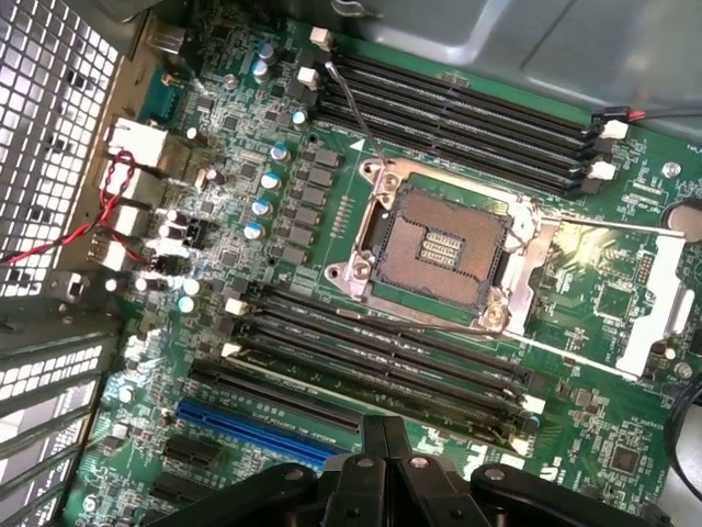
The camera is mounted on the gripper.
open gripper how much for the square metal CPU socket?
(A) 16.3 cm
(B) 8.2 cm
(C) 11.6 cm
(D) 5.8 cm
D
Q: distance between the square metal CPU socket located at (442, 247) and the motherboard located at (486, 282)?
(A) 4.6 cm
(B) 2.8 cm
B
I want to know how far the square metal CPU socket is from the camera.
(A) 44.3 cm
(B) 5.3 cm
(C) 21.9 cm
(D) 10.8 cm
C
